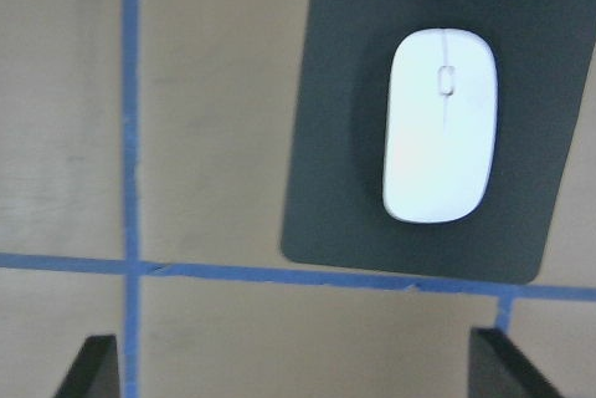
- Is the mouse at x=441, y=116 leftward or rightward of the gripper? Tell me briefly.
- In the photo, the mouse at x=441, y=116 is found to the right of the gripper.
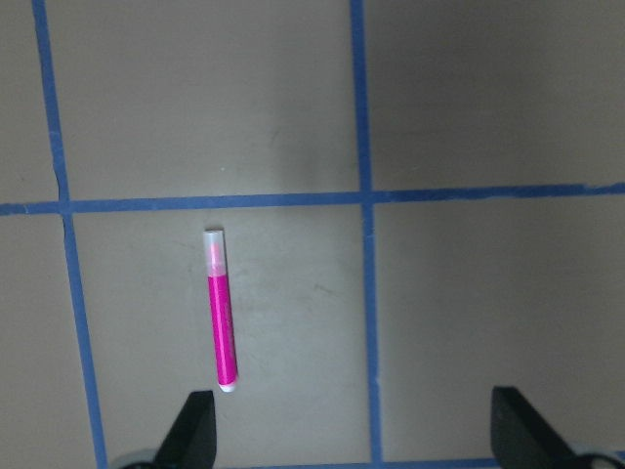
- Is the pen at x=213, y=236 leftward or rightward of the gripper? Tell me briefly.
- In the photo, the pen at x=213, y=236 is found to the left of the gripper.
